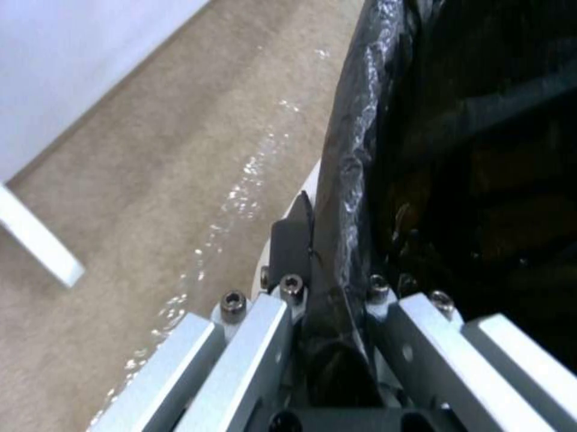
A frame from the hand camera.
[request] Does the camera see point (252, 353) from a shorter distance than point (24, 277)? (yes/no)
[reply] yes
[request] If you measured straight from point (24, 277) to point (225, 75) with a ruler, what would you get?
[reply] The distance is about 383mm.
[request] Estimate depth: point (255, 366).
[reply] Looks like 70mm.
